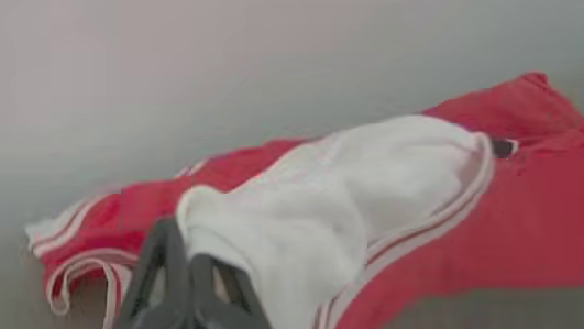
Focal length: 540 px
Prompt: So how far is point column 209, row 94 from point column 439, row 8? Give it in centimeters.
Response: About 19.2 cm.

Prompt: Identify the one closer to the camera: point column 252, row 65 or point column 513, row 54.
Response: Point column 252, row 65.

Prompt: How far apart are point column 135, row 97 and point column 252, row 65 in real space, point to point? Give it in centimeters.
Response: About 9.4 cm.

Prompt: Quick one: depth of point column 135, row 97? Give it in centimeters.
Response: About 40.5 cm.

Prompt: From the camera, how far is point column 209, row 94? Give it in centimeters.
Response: About 43.0 cm.

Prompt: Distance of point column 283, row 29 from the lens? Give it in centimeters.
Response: About 40.8 cm.

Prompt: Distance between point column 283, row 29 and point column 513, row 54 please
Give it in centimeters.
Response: About 22.8 cm.

